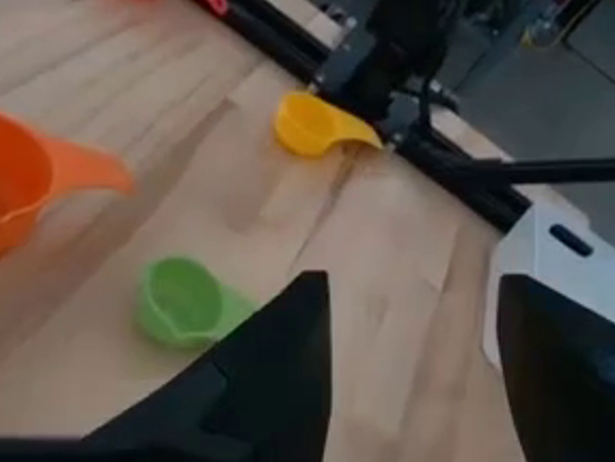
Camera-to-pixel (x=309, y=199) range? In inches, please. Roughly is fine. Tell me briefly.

The z-distance from the camera to pixel (x=309, y=199) is 26 inches.

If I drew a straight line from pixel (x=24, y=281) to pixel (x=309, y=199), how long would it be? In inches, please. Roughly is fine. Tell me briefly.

Pixel (x=24, y=281) and pixel (x=309, y=199) are 11 inches apart.

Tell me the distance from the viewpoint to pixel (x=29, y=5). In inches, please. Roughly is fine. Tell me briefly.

Seen from the camera, pixel (x=29, y=5) lies at a depth of 24 inches.

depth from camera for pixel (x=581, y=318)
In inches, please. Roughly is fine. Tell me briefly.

The range from the camera to pixel (x=581, y=318) is 3 inches.

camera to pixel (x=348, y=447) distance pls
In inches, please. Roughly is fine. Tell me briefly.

Relative to the camera, pixel (x=348, y=447) sits at a depth of 20 inches.

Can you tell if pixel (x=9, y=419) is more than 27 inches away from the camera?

No

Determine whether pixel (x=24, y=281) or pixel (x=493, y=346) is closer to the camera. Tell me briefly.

Comparing how far pixel (x=24, y=281) and pixel (x=493, y=346) are from the camera, the nearer is pixel (x=24, y=281).

